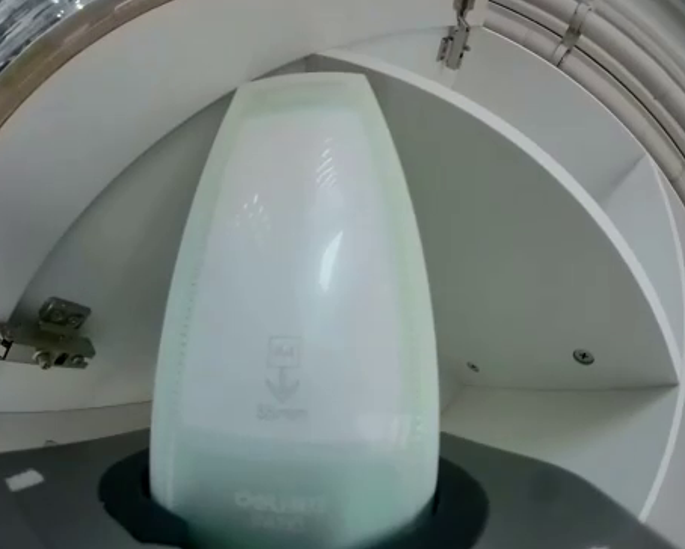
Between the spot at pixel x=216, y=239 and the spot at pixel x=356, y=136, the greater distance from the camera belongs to the spot at pixel x=356, y=136.
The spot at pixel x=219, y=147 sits 7.4 cm from the camera.
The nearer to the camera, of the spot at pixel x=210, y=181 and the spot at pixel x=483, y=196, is the spot at pixel x=210, y=181.
